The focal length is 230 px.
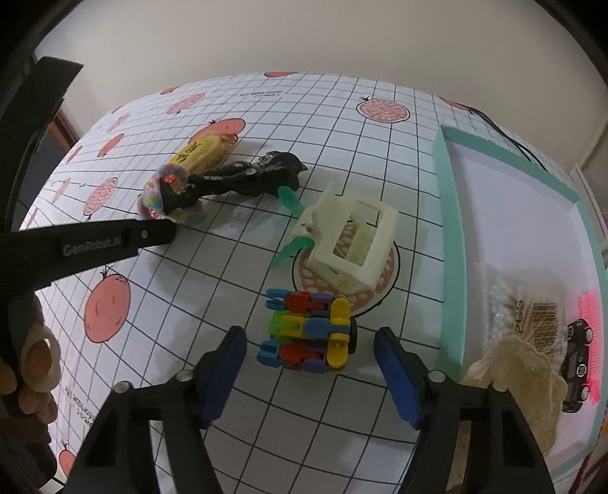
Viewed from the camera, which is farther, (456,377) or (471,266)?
(471,266)

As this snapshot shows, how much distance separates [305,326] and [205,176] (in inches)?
4.53

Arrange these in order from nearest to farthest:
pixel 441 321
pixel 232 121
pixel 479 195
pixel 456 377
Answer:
pixel 456 377 → pixel 441 321 → pixel 479 195 → pixel 232 121

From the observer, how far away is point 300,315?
0.326ft

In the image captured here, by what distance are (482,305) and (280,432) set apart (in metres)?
0.145

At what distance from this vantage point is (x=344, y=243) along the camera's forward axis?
14.8cm

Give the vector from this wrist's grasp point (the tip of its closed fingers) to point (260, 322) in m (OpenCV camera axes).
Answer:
(-0.028, -0.005, 0.002)

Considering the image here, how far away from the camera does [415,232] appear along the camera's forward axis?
14.8 cm

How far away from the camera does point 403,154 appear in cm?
18.4

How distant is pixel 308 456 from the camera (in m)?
0.097

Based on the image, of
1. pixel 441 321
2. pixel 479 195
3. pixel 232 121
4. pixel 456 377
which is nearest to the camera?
pixel 456 377

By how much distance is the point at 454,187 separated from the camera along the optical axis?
12.5cm

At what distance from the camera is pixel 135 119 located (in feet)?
1.004

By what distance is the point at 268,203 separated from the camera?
167mm

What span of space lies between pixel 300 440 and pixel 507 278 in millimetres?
174

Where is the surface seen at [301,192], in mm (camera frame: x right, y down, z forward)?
(-4, -56, 169)

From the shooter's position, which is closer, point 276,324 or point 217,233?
point 276,324

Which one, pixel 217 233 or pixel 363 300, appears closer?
pixel 363 300

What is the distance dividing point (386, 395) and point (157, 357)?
143mm

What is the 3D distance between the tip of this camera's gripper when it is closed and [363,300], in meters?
0.036

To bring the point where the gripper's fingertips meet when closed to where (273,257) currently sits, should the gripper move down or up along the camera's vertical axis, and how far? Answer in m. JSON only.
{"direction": "up", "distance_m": 0.043}

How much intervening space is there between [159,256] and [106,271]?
0.231 feet

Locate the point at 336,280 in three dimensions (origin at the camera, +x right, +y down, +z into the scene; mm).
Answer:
(17, 7, 136)

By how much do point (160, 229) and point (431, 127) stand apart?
0.287m

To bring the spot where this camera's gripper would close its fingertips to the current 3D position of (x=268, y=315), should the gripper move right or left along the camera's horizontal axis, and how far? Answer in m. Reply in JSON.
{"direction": "left", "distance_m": 0.024}

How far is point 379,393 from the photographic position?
0.109 metres

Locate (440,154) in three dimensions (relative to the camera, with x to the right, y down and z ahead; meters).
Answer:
(0.112, -0.096, 0.156)
